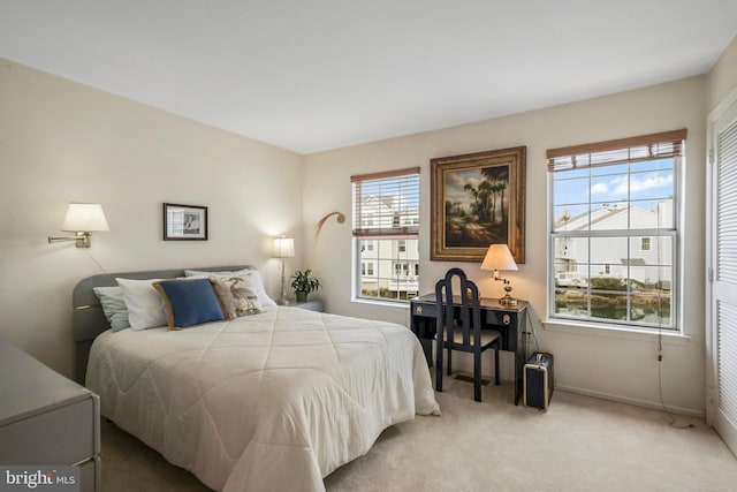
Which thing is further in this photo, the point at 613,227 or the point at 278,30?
the point at 613,227

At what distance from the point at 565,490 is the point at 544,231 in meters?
2.10

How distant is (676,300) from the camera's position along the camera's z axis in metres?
2.88

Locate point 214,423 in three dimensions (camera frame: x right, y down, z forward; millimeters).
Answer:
(-713, 822, 1676)

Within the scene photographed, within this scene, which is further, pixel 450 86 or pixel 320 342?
pixel 450 86

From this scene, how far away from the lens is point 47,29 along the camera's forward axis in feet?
6.99

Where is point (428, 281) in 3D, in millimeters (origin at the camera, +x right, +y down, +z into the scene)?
(665, 392, 3973)

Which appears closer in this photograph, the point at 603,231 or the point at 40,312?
the point at 40,312

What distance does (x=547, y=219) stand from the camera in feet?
10.9

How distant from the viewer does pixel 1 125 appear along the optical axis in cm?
244

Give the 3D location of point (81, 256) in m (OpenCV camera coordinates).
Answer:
(-2.24, 0.08, 2.82)

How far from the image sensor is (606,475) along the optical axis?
79.9 inches

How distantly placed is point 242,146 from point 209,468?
3.31 meters

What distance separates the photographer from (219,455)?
1.64m

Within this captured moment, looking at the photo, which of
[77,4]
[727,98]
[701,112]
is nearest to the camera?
[77,4]

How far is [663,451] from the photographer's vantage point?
2.26 m

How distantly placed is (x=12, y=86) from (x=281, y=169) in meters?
2.50

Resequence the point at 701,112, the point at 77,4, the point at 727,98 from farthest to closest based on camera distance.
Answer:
the point at 701,112
the point at 727,98
the point at 77,4

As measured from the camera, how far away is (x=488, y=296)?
11.8 ft

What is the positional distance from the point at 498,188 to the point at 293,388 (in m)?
2.77

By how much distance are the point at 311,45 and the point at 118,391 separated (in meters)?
2.48

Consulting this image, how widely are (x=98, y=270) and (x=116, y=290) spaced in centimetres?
30

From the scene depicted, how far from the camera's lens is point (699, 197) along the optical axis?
2.70 metres
